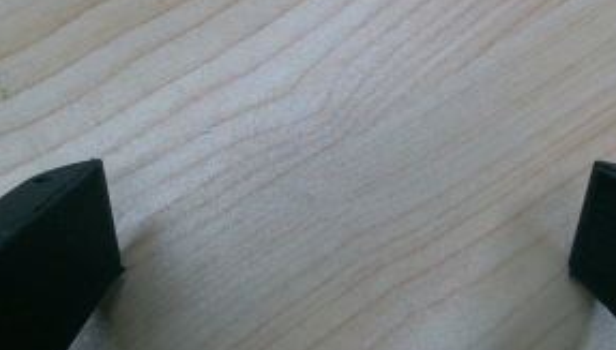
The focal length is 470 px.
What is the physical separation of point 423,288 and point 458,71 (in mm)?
55

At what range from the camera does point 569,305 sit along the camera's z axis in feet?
0.311

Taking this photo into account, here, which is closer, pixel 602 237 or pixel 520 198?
pixel 602 237

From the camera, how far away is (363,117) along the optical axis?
111 mm

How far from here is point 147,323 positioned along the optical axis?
93 millimetres

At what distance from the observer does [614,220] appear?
0.240 ft

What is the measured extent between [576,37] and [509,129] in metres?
0.035

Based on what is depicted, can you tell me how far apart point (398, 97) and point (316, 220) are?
3.7 cm

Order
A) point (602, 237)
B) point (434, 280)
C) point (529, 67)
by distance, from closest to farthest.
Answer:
point (602, 237) → point (434, 280) → point (529, 67)

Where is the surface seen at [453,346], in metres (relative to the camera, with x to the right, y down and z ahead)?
(0.029, 0.035, 0.092)

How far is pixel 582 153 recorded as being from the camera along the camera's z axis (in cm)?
10.8

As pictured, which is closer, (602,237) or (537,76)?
(602,237)

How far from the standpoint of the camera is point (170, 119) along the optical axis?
0.364ft

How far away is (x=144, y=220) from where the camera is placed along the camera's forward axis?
0.102 metres

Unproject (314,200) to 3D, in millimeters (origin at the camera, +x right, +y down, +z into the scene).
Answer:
(1, 6, 103)

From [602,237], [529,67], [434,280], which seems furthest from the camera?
[529,67]

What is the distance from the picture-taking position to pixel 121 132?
11.0 cm

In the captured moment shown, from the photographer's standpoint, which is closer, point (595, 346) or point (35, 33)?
point (595, 346)

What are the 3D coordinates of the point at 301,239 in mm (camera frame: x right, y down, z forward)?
(-1, 14, 100)

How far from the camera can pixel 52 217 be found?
0.068m

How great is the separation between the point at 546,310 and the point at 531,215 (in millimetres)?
21

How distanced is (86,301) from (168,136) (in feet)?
0.147

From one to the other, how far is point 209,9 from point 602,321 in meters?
0.117
